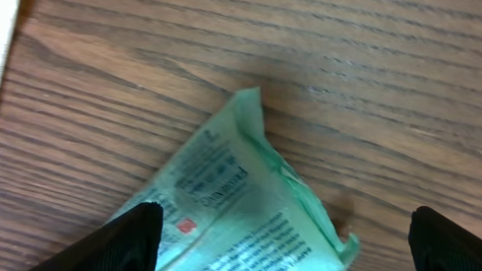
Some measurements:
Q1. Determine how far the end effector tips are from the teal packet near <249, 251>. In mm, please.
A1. 37 mm

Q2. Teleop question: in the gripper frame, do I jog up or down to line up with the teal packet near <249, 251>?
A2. down

